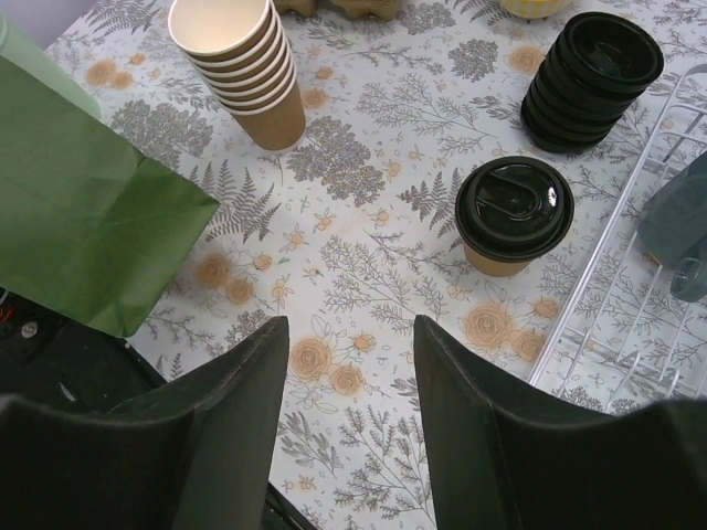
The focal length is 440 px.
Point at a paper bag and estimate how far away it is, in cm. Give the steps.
Pixel: (102, 223)
Edges: (6, 287), (111, 131)
Size in pixels = √((111 - 6)² + (287 - 131)²) = 188 px
Real size ≈ 11.0 cm
Depth = focal length · real size / size in pixels = 440 · 11.0 / 188 = 25.7 cm
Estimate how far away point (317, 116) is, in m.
0.51
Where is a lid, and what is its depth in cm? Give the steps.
Pixel: (514, 209)
Edges: (465, 205), (565, 205)
Size in pixels = 565 - 465 = 100 px
Real size ≈ 7.2 cm
Depth = focal length · real size / size in pixels = 440 · 7.2 / 100 = 31.7 cm
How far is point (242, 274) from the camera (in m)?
0.46
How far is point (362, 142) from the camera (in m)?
0.49
